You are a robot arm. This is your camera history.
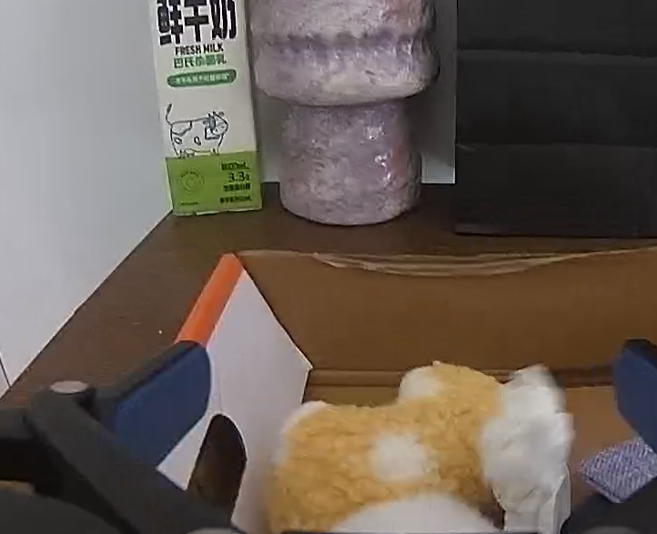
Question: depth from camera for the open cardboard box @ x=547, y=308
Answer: approximately 296 millimeters

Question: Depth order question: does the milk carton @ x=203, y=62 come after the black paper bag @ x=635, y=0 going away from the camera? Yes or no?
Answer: yes

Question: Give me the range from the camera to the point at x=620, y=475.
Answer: approximately 213 millimeters

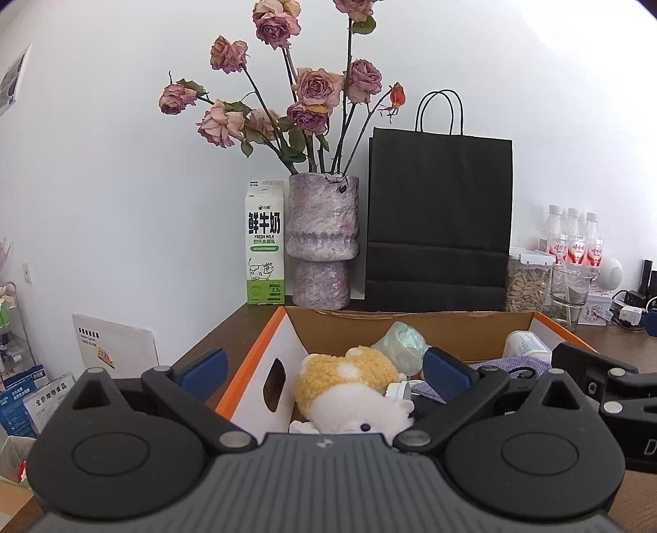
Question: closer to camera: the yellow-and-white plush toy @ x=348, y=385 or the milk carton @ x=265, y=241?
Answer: the yellow-and-white plush toy

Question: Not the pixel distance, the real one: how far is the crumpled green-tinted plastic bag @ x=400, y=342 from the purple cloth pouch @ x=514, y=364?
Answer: approximately 118 millimeters

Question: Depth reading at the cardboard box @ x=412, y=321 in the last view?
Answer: approximately 343 millimeters

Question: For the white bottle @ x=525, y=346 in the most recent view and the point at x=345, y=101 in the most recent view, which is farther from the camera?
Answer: the point at x=345, y=101 in the most recent view

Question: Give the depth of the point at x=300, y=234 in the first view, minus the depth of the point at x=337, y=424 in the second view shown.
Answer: 298 millimeters

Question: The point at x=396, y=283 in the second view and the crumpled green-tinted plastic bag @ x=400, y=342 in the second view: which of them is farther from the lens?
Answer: the point at x=396, y=283 in the second view

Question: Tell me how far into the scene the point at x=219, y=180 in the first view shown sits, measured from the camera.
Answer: approximately 518 millimeters

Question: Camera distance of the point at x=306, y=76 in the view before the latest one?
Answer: approximately 435 millimeters

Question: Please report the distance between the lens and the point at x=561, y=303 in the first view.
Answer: approximately 294 millimeters

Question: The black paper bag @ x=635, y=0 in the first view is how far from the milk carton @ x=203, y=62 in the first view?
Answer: approximately 306 millimeters

